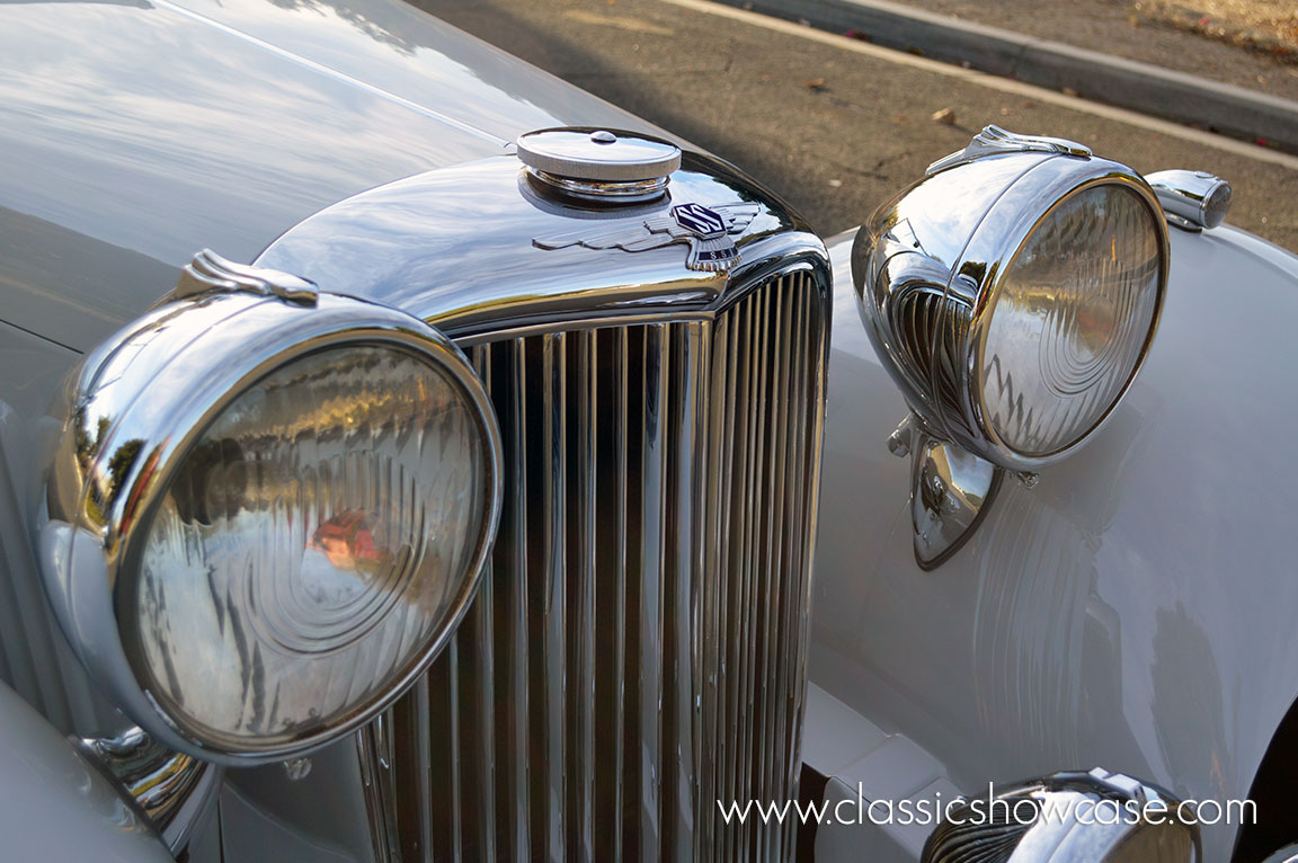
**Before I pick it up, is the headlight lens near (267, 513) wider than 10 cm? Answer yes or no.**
Yes.

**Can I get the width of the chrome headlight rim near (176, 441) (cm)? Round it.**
23 cm.

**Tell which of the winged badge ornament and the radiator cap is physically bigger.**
The winged badge ornament.

